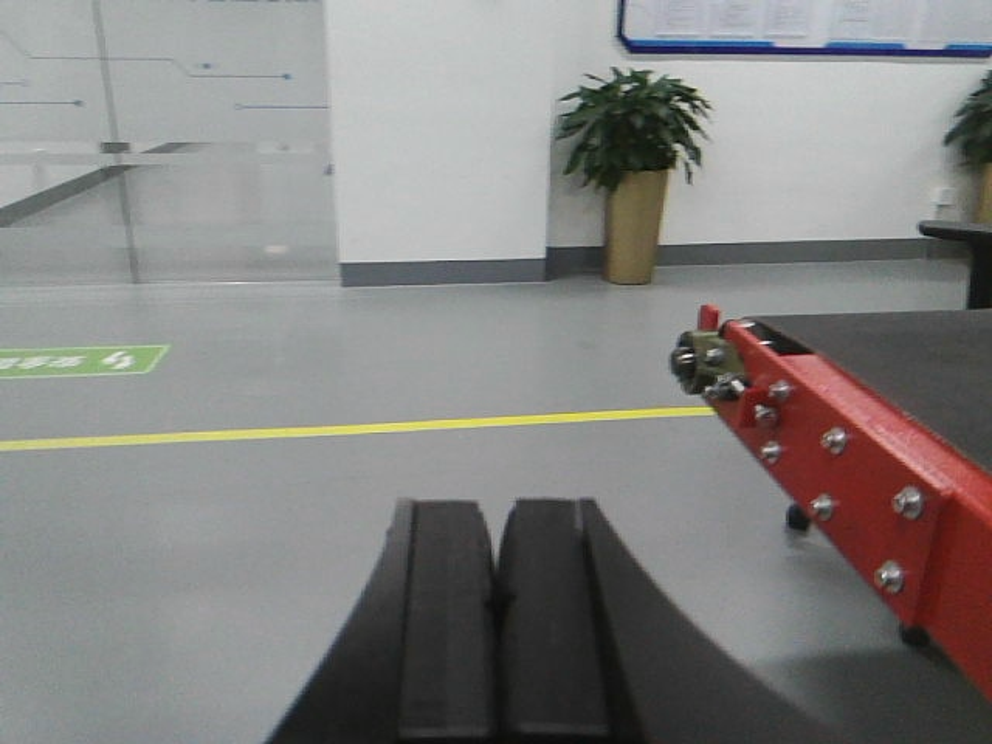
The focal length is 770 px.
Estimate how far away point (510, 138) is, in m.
3.33
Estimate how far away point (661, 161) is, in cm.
327.7
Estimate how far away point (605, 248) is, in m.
3.59
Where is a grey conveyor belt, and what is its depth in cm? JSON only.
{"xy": [924, 360], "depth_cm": 76.0}
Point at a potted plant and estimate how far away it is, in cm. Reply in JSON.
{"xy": [636, 123], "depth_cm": 316.0}
